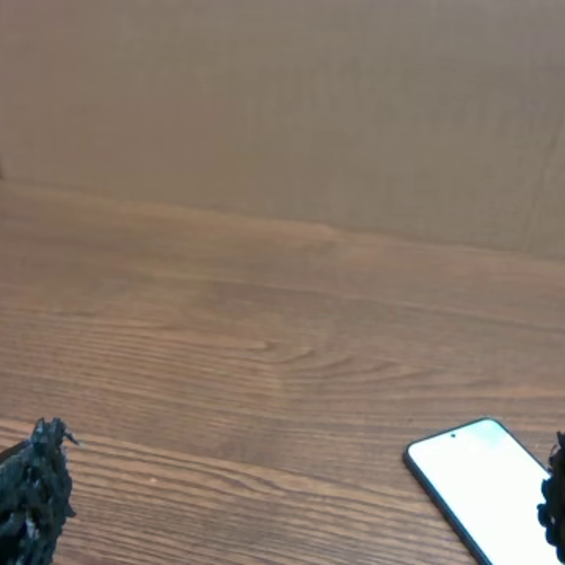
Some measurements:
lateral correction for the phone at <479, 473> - Right
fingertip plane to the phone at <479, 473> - 15cm
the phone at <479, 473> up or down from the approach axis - Down
